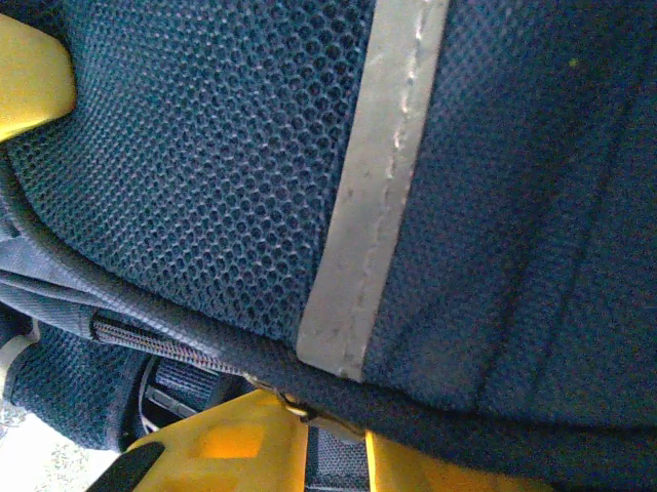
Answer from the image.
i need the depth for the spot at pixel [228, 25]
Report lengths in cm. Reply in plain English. It's roughly 7.2 cm from the lens.
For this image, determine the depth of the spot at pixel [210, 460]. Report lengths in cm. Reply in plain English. The depth is 6.0 cm.
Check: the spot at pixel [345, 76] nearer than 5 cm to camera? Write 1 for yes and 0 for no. 0
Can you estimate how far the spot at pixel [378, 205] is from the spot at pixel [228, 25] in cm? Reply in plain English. Estimated: 4.3 cm.
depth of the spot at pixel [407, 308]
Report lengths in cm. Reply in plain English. 6.5 cm from the camera.
